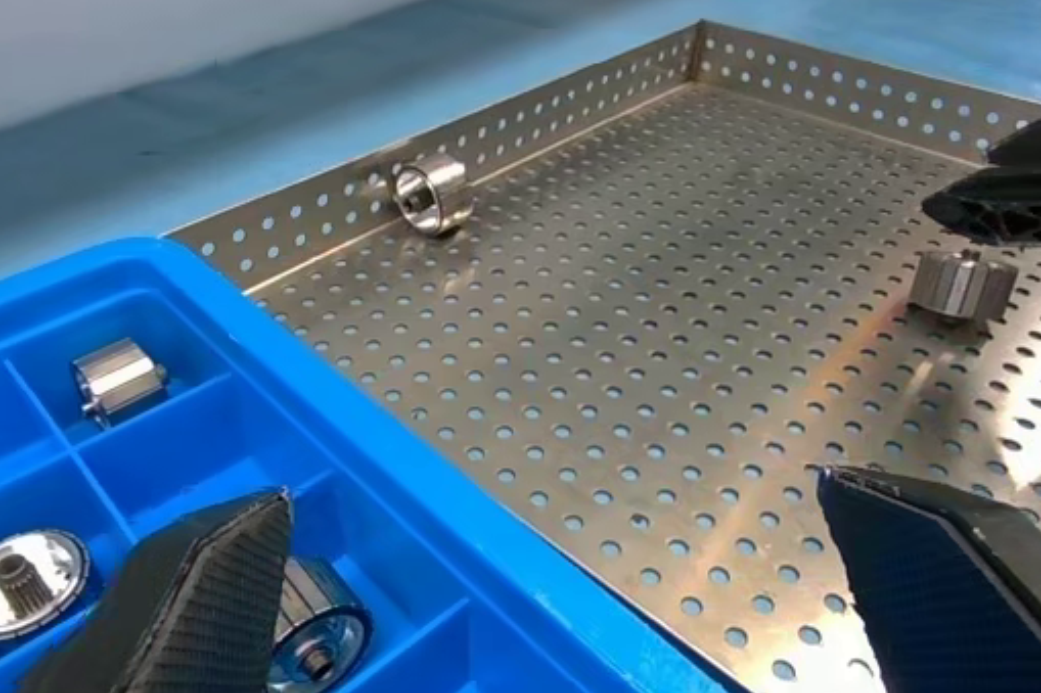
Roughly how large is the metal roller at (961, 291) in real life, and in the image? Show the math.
Actual size ≈ 2.8 cm
Edge pixels: (954, 317), (973, 250)
Size in the image = √((973 - 954)² + (317 - 250)²) = 70 px
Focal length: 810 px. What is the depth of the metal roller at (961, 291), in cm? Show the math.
Depth = focal length × actual size / size in the image = 810 × 2.8 / 70 = 32.4 cm
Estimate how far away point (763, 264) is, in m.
0.369
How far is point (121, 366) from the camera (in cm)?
25.9
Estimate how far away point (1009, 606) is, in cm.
6.8
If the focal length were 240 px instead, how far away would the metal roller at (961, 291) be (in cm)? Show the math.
Depth = focal length × actual size / size in the image = 240 × 2.8 / 70 = 9.6 cm
